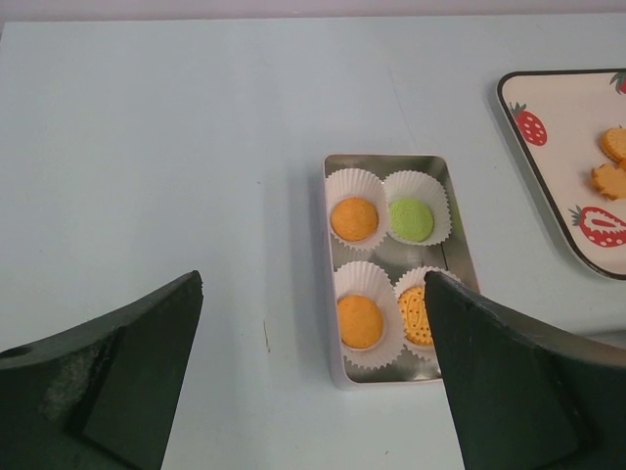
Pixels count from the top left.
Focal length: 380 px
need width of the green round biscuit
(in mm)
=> 40 mm
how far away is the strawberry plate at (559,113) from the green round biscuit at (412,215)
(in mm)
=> 257 mm
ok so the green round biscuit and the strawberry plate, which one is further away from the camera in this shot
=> The strawberry plate
